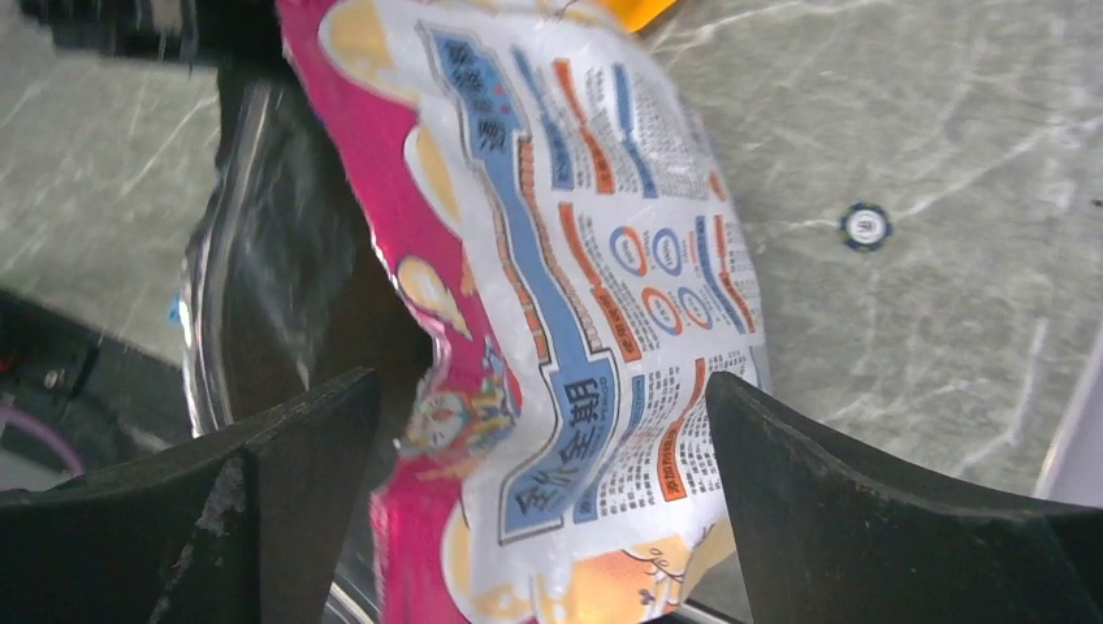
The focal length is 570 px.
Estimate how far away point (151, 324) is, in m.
0.492
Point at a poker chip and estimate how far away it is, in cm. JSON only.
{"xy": [863, 224], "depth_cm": 44.7}
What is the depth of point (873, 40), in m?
0.455
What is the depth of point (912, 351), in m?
0.440
